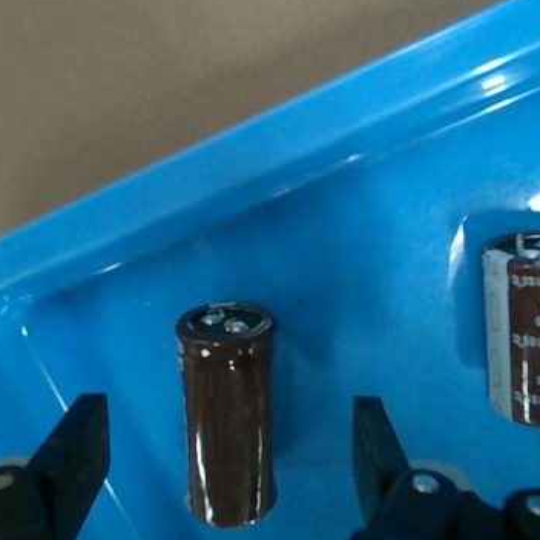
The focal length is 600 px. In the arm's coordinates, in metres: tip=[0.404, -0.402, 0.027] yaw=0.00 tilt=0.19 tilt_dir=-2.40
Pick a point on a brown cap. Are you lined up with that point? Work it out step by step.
Brown cap: pixel (229, 408)
Spot straight below the gripper: (232, 433)
Offset right in the image ~ -0.001 m
Offset up in the image ~ 0.008 m
Image right, in the arm's axes = (cos(yaw), sin(yaw)) = (cos(0.00), sin(0.00)) = (1.000, 0.000)
Image up, in the arm's axes = (-sin(yaw), cos(yaw)) = (0.000, 1.000)
Move = offset right * image right + offset up * image up = -0.001 * (1.000, 0.000) + 0.008 * (0.000, 1.000) = (-0.001, 0.008) m
Goal = tip + move = (0.404, -0.402) + (-0.001, 0.008) = (0.403, -0.394) m
Length of the move = sqrt((-0.001)**2 + 0.008**2) = 0.008 m
Lined up (within 0.02 m)? 0.008 < 0.02, so yes
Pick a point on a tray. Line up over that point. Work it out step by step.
Tray: pixel (276, 152)
Spot straight below the gripper: (232, 433)
Offset right in the image ~ 0.014 m
Offset up in the image ~ 0.080 m
Image right, in the arm's axes = (cos(yaw), sin(yaw)) = (cos(0.00), sin(0.00)) = (1.000, 0.000)
Image up, in the arm's axes = (-sin(yaw), cos(yaw)) = (0.000, 1.000)
Move = offset right * image right + offset up * image up = 0.014 * (1.000, 0.000) + 0.080 * (0.000, 1.000) = (0.014, 0.080) m
Goal = tip + move = (0.404, -0.402) + (0.014, 0.080) = (0.418, -0.322) m
Length of the move = sqrt(0.014**2 + 0.080**2) = 0.081 m
Lined up already (within 0.02 m)? 0.081 >= 0.02, so no
